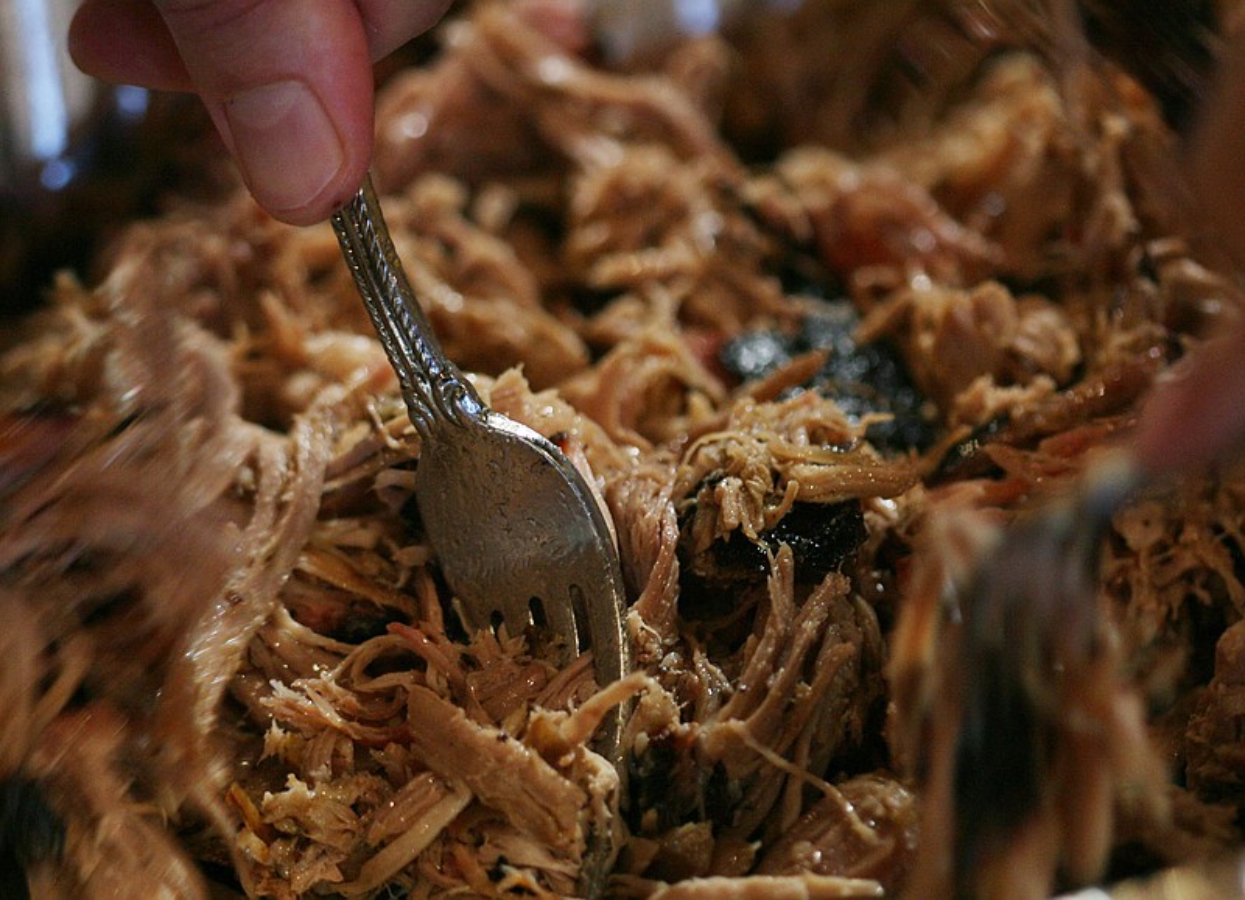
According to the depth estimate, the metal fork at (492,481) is 207 mm from the camera.
